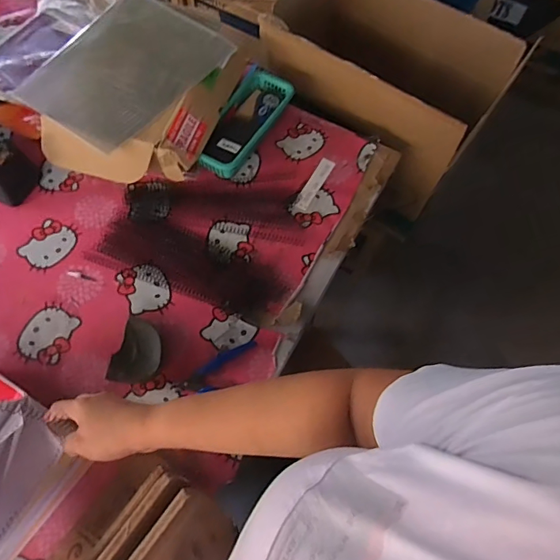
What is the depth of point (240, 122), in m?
0.755
